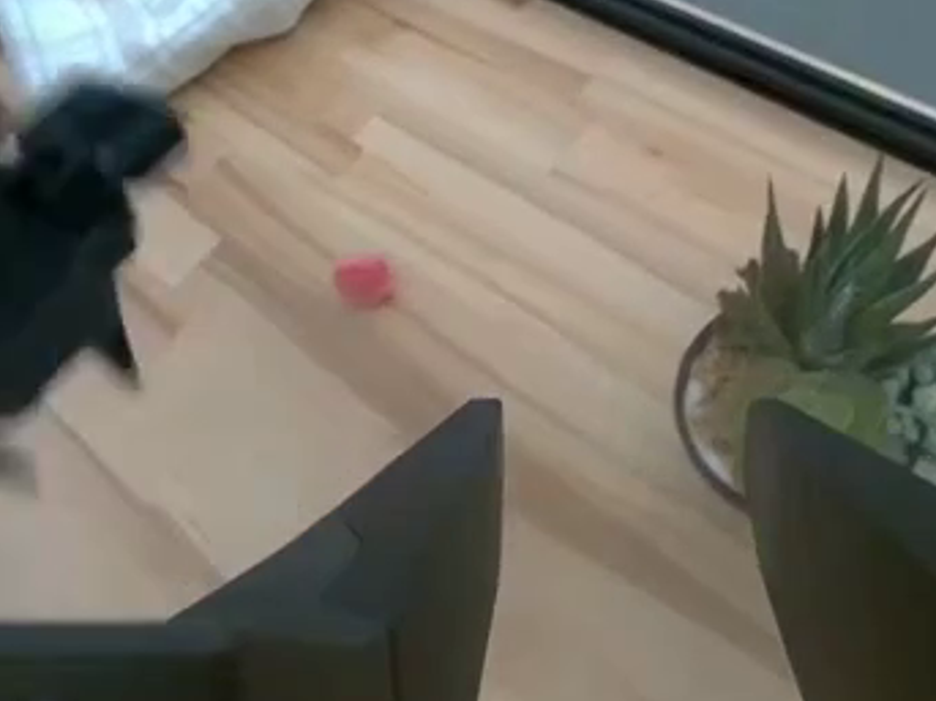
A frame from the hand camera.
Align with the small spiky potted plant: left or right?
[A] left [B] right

[B]

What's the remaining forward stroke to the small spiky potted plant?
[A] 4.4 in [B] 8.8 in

[B]

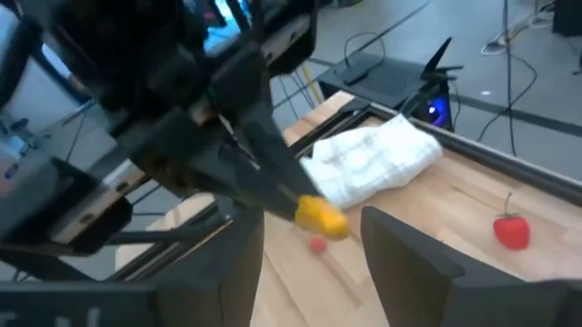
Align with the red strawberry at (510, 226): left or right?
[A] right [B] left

[A]

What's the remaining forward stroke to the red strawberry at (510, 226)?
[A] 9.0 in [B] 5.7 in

[A]

